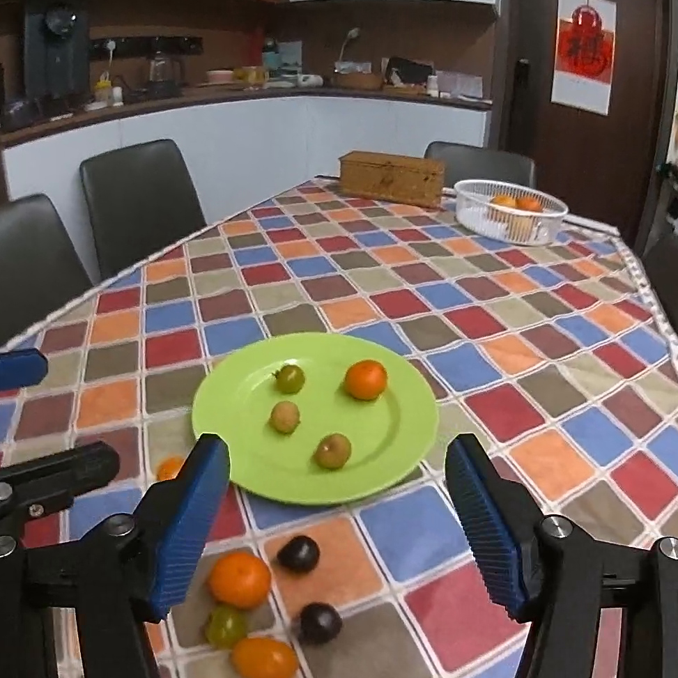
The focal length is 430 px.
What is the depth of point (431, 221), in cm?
89.7
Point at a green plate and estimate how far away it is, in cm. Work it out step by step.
Location: (401, 437)
Opposite edges: (190, 419), (439, 419)
Apparent size = 439 - 190 = 249 px
Physical size ~ 21.9 cm
Depth = focal length * physical size / apparent size = 430 * 21.9 / 249 = 37.8 cm
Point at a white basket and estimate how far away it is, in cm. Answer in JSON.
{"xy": [510, 211], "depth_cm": 75.8}
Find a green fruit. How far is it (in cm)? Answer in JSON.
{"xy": [225, 624], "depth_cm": 20.2}
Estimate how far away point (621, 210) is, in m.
1.996
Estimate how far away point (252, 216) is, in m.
0.890
